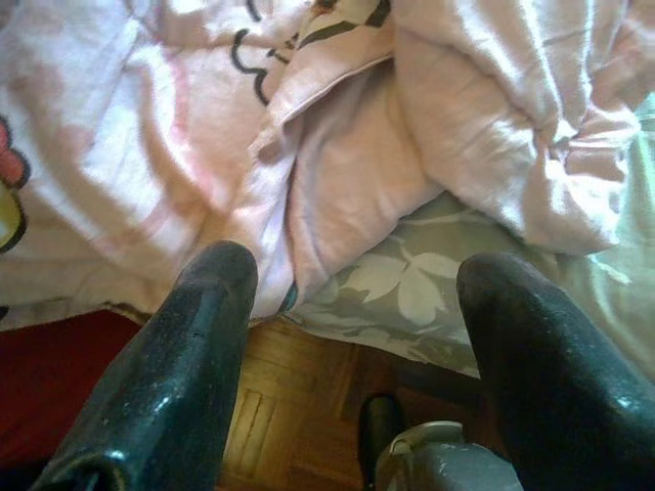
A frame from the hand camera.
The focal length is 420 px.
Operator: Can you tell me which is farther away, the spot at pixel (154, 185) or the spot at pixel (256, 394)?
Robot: the spot at pixel (256, 394)
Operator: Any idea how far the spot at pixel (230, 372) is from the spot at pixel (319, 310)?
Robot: 10 inches
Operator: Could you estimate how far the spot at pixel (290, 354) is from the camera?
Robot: 26 inches
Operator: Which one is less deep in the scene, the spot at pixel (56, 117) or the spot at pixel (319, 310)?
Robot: the spot at pixel (56, 117)
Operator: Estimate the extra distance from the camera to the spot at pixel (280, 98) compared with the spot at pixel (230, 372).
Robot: 5 inches
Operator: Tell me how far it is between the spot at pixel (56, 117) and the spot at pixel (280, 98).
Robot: 5 inches
